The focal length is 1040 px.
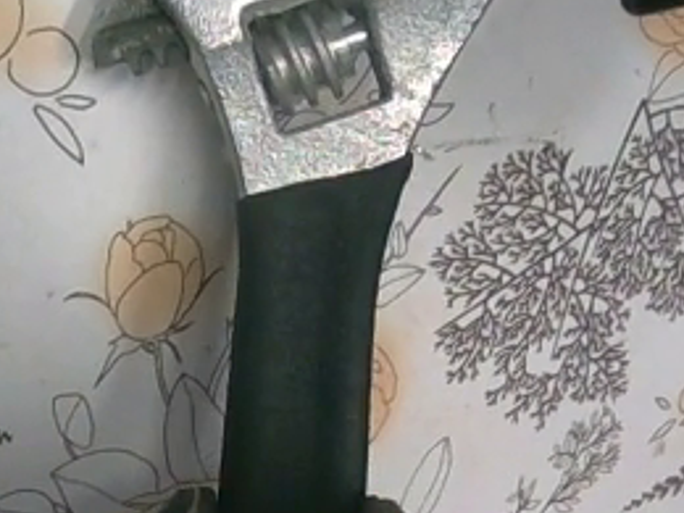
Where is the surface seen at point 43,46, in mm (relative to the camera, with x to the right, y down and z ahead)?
(-40, -28, 142)

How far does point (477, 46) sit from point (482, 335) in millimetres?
51

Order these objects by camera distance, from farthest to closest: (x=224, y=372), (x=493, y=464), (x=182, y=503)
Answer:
(x=493, y=464)
(x=224, y=372)
(x=182, y=503)

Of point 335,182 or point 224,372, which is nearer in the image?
point 335,182

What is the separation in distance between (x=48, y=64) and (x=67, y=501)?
66mm

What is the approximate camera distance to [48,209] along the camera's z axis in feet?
0.481

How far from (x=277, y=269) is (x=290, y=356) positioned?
0.012 metres

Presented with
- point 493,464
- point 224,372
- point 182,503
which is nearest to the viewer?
point 182,503

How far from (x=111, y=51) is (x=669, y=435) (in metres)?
0.146

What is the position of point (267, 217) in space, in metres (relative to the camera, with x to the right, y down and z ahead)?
(-0.010, -0.005, 0.140)

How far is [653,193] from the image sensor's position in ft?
0.664

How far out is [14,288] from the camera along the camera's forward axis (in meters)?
0.147

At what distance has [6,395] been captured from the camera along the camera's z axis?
0.150 m

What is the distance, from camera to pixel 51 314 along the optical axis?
0.150 m

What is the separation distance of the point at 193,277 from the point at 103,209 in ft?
0.059

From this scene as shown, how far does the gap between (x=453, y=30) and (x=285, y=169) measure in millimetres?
28

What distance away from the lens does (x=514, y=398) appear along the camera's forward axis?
198 mm

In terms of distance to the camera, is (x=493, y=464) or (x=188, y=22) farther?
(x=493, y=464)

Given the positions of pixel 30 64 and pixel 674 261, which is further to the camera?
pixel 674 261

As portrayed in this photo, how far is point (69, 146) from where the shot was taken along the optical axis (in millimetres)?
146

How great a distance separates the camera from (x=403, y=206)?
17.5 cm

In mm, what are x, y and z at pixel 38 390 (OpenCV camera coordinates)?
(-46, 20, 152)

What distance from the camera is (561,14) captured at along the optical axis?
0.595 feet
